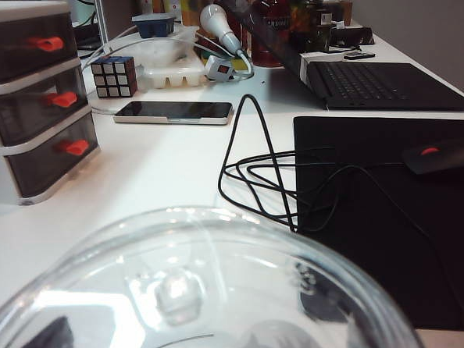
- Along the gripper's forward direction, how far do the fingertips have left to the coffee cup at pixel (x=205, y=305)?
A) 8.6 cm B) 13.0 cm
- A) 8.6 cm
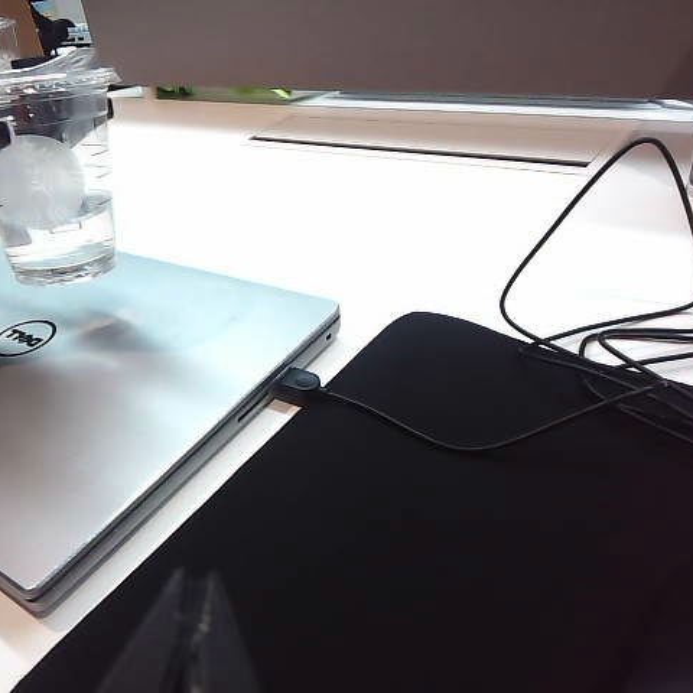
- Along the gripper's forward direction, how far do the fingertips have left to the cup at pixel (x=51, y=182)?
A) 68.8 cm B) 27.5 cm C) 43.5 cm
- B) 27.5 cm
